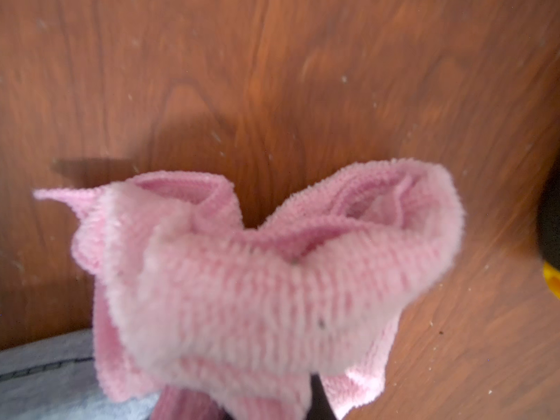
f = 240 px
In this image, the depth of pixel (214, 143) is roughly 76 mm.
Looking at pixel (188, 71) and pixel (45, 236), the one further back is pixel (45, 236).
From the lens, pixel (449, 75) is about 70 mm away.
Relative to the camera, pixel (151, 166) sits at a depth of 79 mm.
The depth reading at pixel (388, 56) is 67 mm.
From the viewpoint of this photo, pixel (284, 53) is 66 mm away.
